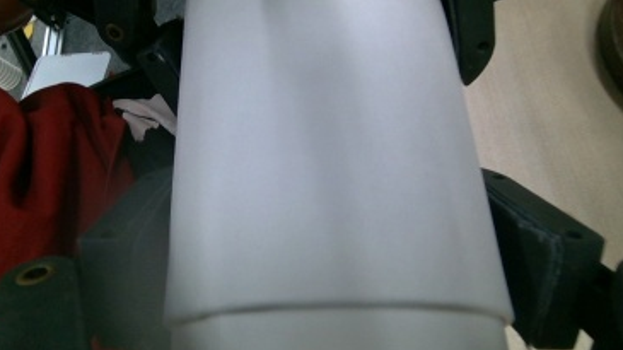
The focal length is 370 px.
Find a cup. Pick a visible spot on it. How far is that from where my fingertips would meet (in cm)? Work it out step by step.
Where the fingertips would meet: pixel (313, 192), depth ≈ 11.2 cm
Cup: pixel (325, 145), depth ≈ 6.1 cm
Ahead = object depth − fingertip depth = 6.1 − 11.2 = -5.1 cm
Right of the fingertips ≈ -0.2 cm
Down from the fingertips ≈ -1.1 cm
Distance = √(ahead² + right² + down²) = √((-5.1)² + (-0.2)² + (-1.1)²) = 5.2 cm
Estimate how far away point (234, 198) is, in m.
0.06
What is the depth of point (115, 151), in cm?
28.7
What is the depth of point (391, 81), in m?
0.07
